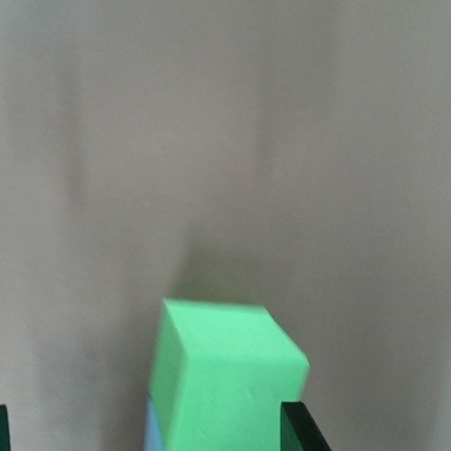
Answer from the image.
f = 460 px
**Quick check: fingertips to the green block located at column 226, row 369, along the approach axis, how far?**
0.041 m

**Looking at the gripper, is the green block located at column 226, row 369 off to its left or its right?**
right

